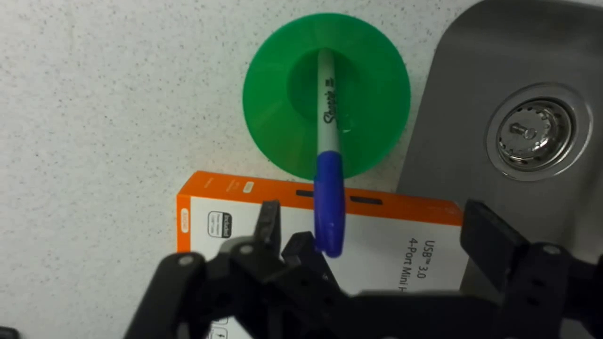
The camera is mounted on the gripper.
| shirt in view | no |
| the spot at pixel (524, 58) observed depth (inches) | 8.9 |
| marker pixel | (328, 188) |
